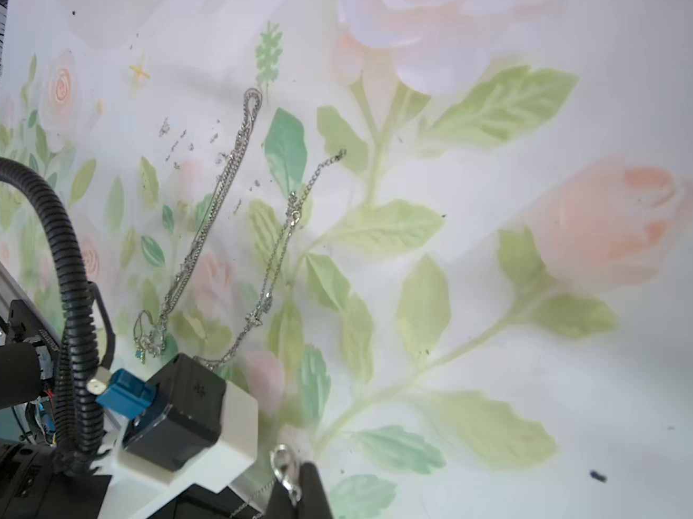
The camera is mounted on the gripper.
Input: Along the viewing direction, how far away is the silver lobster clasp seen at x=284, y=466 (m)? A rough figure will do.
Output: 0.09
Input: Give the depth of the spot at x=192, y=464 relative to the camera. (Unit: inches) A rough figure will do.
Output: 5
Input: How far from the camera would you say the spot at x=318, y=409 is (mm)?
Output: 213
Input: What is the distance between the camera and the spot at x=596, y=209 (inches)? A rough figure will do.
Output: 6
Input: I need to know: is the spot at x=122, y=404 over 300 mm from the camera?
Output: No
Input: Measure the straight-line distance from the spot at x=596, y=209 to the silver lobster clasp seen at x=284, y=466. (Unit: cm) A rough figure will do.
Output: 15
